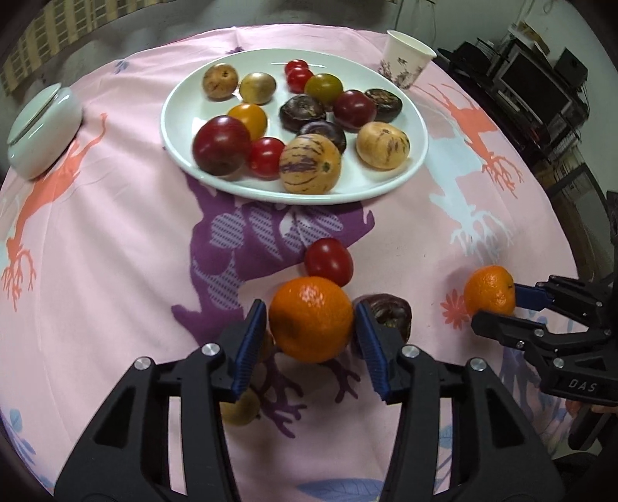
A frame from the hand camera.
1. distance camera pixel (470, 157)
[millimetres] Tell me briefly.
Close to 234 mm.
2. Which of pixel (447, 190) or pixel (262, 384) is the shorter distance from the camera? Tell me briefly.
Pixel (262, 384) is closer.
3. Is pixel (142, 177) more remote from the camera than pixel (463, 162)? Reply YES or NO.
NO
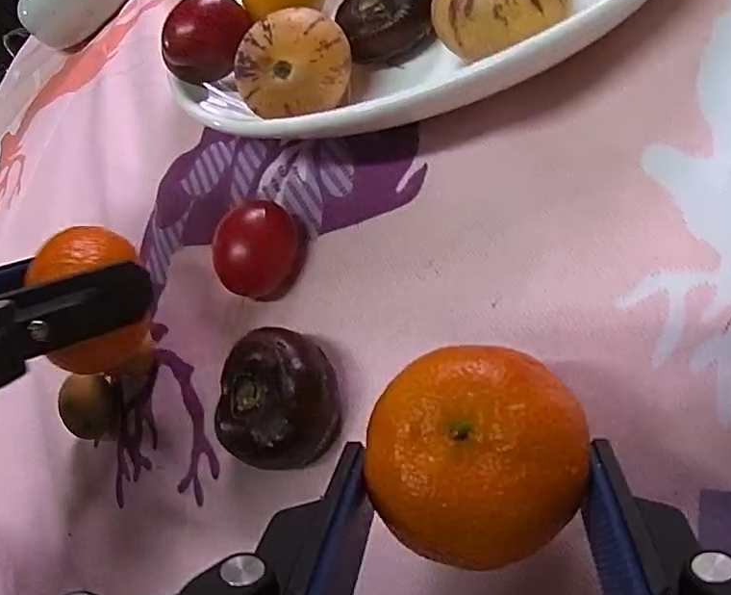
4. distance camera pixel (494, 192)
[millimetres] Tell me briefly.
Close to 179 mm.
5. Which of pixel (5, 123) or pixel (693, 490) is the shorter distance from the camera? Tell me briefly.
Pixel (693, 490) is closer.
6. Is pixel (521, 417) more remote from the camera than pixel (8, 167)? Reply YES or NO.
NO
